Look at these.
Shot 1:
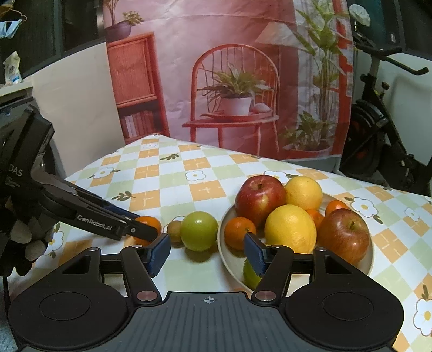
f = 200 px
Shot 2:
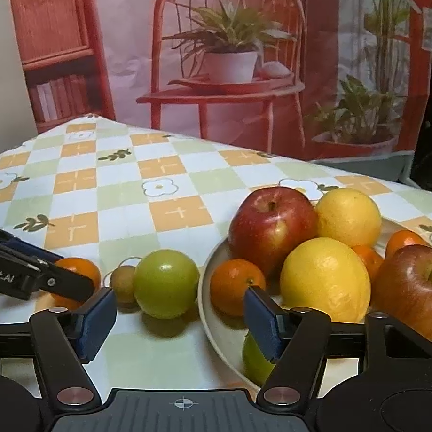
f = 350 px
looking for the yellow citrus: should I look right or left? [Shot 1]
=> right
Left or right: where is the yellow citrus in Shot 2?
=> right
